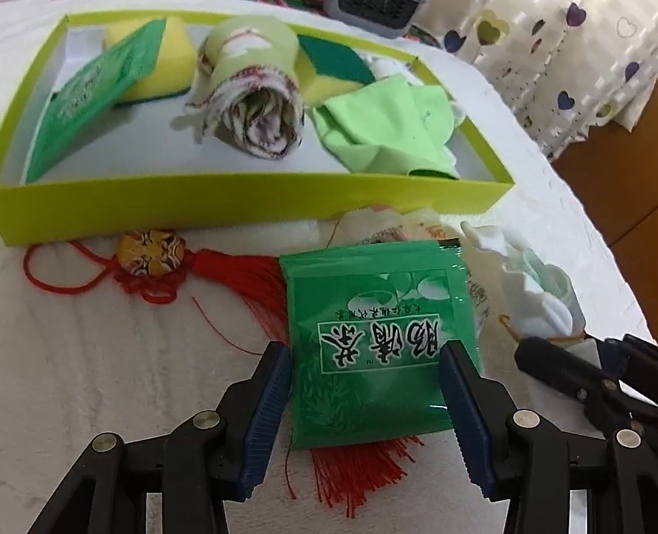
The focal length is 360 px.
Of point (583,116) and point (122,318), the camera is closer to point (122,318).
Point (91,193) has a depth from the camera of 102 mm.
The camera's distance to point (130,358) comes out to 111 mm.
In the depth comparison of point (523,99) and point (399,274), the closer one is point (399,274).
